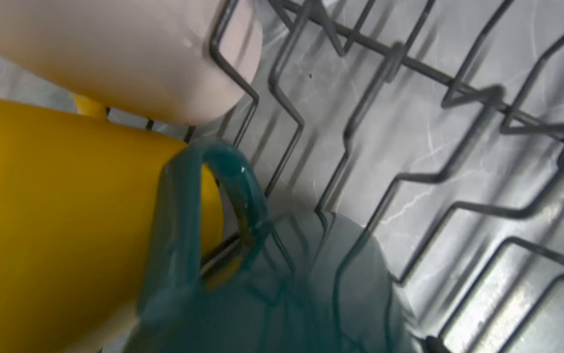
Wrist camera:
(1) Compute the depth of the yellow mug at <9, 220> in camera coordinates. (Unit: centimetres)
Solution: roughly 6.3 cm
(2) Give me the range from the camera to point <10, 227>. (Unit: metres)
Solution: roughly 0.063 m
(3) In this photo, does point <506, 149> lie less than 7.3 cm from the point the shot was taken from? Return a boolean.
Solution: false
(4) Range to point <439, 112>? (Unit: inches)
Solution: roughly 5.7 in
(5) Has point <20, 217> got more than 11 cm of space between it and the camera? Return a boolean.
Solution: false
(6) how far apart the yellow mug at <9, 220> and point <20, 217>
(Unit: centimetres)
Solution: roughly 0.2 cm
